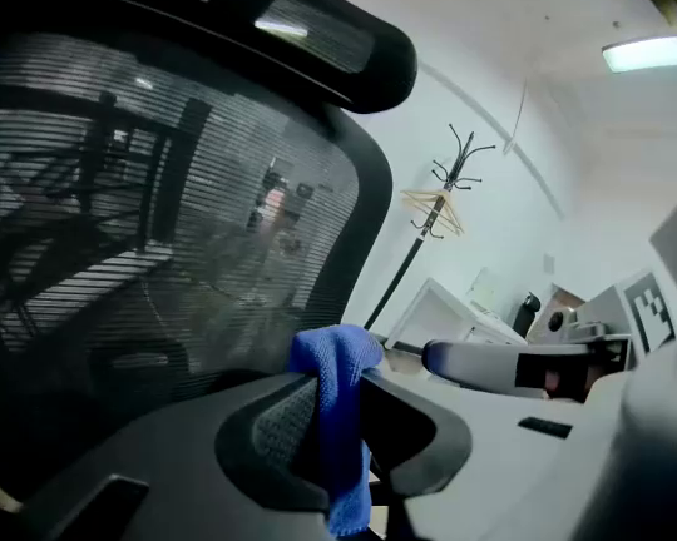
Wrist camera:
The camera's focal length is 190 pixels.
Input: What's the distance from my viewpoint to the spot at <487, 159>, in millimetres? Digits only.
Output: 1146
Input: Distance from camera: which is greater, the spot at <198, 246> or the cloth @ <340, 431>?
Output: spot at <198, 246>
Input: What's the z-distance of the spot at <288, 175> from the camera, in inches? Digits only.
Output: 7
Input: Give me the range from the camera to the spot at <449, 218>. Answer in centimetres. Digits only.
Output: 106
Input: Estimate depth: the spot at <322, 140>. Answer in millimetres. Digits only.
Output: 182
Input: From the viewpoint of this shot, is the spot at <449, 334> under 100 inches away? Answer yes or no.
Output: yes
